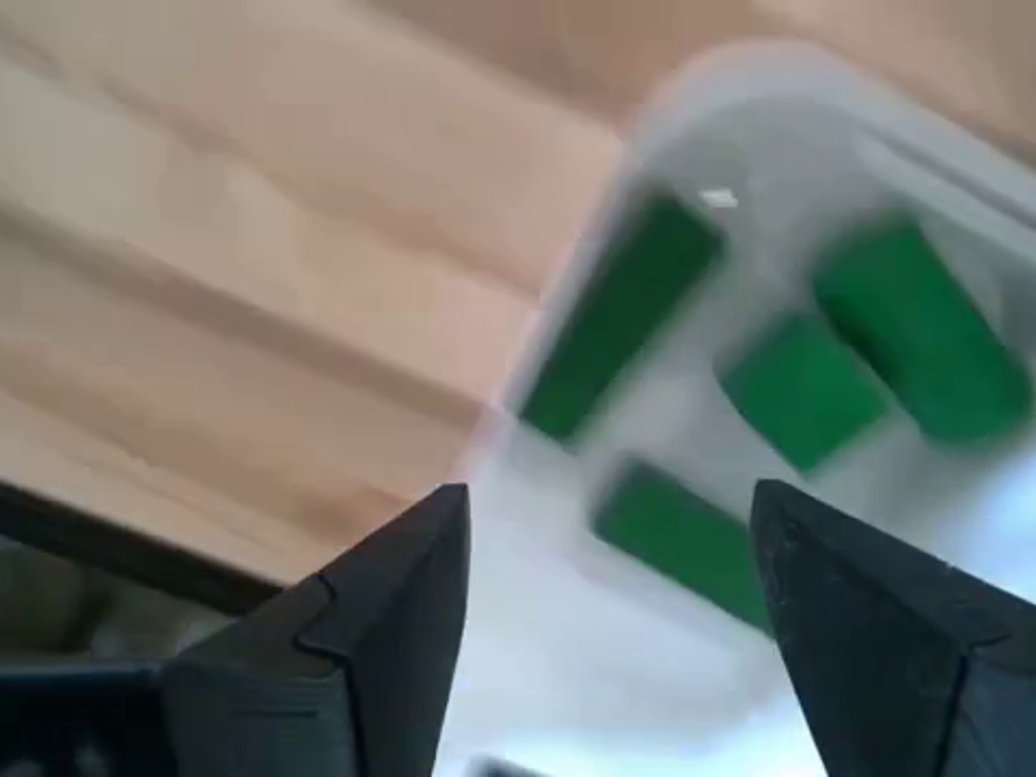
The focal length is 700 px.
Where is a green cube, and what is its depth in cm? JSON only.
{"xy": [806, 396], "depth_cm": 18.5}
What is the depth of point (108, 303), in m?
0.211
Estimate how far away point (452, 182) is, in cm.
19.7
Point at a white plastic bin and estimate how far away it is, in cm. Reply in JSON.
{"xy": [618, 680], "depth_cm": 25.7}
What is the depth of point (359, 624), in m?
0.064
